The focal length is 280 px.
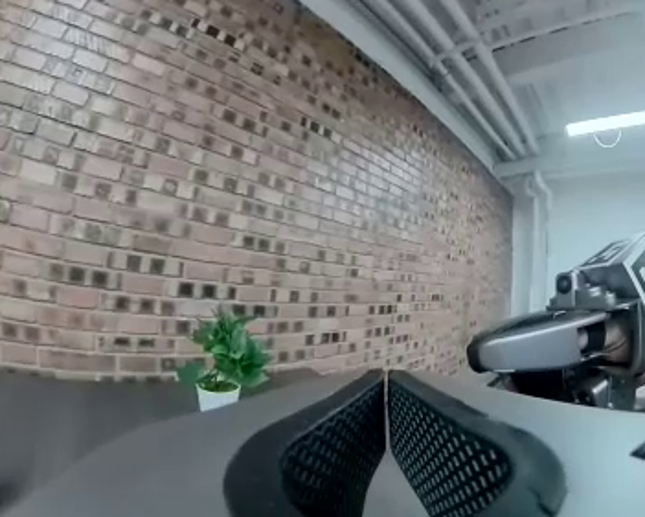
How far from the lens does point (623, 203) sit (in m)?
1.765

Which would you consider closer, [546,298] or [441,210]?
[441,210]

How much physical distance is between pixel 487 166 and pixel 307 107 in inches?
84.09

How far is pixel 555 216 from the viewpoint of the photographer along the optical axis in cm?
235.4

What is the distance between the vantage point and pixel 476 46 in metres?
1.146

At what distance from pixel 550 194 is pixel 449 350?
7.044ft

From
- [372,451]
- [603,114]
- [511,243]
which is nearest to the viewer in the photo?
[372,451]

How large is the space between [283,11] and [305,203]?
2.871 feet

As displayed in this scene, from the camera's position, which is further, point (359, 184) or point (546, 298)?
point (546, 298)

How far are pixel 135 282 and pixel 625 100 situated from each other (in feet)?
11.548

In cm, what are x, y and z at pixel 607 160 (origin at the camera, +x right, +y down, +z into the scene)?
(256.8, -85.9, 160.2)

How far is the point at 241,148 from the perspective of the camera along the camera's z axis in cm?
95.7

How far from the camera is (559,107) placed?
1.782 metres

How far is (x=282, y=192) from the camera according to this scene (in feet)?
3.496

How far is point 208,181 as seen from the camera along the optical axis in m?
0.903

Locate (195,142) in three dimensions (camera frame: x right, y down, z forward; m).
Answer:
(-0.429, -0.366, 0.863)

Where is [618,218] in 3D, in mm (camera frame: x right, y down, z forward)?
(2986, -344, 1821)

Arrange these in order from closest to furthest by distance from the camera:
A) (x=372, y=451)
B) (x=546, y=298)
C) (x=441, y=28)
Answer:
(x=372, y=451), (x=441, y=28), (x=546, y=298)

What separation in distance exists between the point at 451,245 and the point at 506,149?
127.3 cm

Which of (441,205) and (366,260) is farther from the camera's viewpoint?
(441,205)

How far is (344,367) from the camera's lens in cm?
128.6

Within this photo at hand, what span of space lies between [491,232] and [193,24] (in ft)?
9.181

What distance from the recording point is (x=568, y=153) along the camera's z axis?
188.2 cm
